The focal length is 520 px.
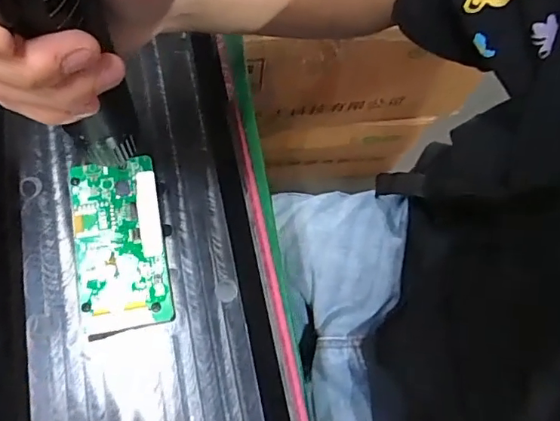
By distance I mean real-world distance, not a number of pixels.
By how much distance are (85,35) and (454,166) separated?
28.7 centimetres

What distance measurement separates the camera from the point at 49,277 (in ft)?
0.915

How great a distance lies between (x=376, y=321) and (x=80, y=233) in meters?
0.307

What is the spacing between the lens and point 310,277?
506mm

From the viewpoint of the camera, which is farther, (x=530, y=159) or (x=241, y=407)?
(x=530, y=159)

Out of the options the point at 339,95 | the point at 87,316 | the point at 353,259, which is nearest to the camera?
the point at 87,316

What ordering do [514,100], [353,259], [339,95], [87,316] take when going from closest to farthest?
1. [87,316]
2. [514,100]
3. [353,259]
4. [339,95]

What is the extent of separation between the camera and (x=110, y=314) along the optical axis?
267 mm

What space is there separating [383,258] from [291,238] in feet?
0.287

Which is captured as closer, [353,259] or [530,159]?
[530,159]

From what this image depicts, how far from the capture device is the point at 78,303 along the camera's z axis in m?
0.271

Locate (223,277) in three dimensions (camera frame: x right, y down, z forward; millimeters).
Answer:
(-32, 37, 289)

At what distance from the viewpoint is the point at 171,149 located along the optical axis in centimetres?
30.7

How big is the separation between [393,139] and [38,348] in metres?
0.804

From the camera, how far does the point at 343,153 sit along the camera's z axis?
102.1 cm

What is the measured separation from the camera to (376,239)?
1.628 ft

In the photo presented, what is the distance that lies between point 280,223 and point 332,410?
0.577 feet

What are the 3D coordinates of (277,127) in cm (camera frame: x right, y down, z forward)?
(-0.7, -14.3, 89.1)

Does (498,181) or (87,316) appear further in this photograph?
(498,181)

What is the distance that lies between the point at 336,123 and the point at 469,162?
549mm

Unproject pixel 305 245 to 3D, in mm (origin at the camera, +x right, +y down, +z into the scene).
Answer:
(22, 32, 498)

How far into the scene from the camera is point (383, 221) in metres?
0.507

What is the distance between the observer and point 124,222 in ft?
0.942
